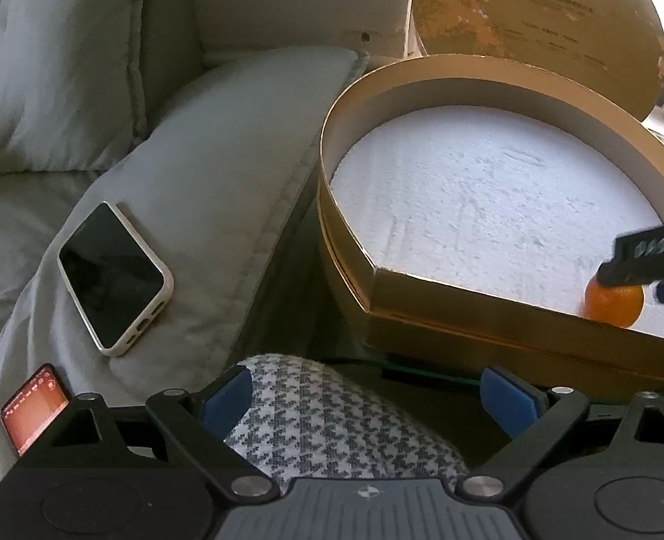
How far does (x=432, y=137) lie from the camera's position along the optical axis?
1.207 ft

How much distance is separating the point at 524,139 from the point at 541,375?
0.267 metres

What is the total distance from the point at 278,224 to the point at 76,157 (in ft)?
1.175

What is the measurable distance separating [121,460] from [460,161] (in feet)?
1.169

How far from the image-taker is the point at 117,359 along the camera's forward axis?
0.853 ft

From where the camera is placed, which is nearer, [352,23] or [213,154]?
[213,154]

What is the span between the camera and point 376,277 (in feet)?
0.674

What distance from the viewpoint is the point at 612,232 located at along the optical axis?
0.990 feet

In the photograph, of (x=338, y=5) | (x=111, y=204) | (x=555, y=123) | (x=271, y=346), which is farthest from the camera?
(x=338, y=5)

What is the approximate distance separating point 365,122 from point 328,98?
0.084 metres

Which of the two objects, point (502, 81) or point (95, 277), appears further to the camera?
point (502, 81)

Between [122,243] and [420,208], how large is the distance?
0.833ft

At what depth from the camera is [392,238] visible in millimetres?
298

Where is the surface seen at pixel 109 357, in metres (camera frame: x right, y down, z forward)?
(-0.169, 0.064, 0.261)

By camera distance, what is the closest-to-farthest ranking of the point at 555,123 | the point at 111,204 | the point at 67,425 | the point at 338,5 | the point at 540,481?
the point at 540,481 → the point at 67,425 → the point at 111,204 → the point at 555,123 → the point at 338,5

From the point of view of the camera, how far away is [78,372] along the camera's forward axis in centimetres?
25.9

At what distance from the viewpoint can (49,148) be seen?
0.451m

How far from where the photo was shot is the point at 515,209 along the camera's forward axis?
1.033ft

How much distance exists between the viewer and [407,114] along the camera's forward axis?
1.270 ft

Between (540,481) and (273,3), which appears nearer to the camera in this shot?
(540,481)

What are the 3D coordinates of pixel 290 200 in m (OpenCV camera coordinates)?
(-0.036, -0.061, 0.342)

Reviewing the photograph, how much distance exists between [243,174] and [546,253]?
0.892 ft

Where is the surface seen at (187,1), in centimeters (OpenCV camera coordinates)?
(-24.6, -43.2, 50.5)
